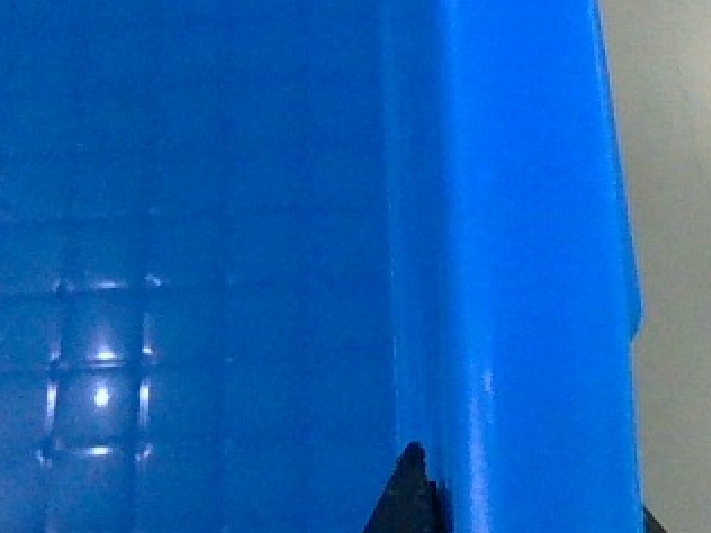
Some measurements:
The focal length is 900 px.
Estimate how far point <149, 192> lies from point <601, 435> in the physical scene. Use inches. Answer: 7.9in
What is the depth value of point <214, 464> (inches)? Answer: 9.2in
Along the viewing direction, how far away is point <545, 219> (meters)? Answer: 0.078m
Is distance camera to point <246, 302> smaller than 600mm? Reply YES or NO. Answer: YES
